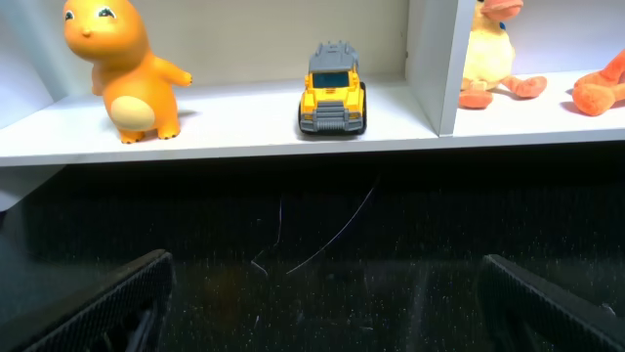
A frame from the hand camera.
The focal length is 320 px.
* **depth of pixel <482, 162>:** 0.42 metres
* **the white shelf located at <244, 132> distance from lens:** 0.32 metres
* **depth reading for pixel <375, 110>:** 0.34 metres
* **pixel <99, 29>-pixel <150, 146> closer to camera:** pixel <99, 29>
